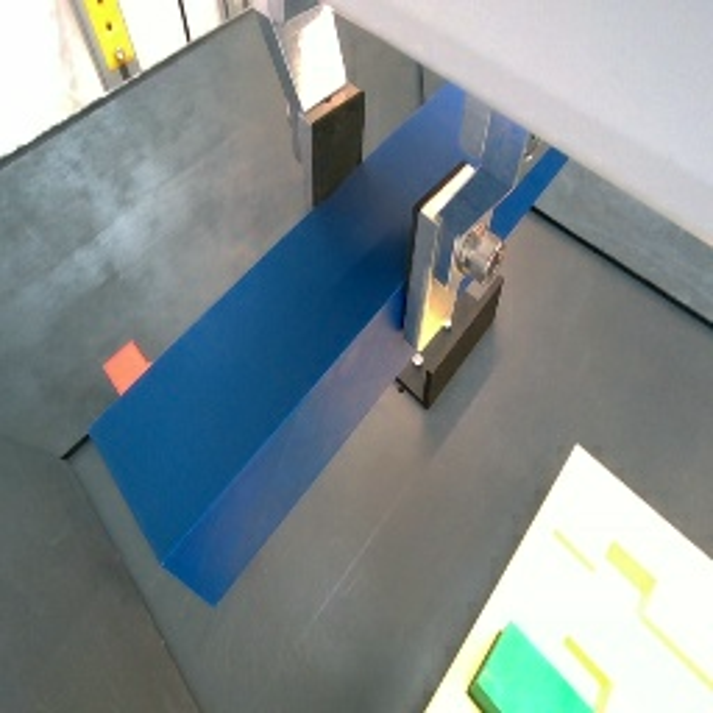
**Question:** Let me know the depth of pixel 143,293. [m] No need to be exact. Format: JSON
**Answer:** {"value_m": 0.46}

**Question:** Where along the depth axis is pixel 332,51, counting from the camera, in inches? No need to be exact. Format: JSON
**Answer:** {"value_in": 6}

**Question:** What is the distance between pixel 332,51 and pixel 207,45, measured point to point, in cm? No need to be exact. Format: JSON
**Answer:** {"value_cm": 42}

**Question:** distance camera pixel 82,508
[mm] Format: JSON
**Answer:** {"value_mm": 393}

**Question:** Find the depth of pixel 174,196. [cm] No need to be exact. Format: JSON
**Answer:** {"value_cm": 47}

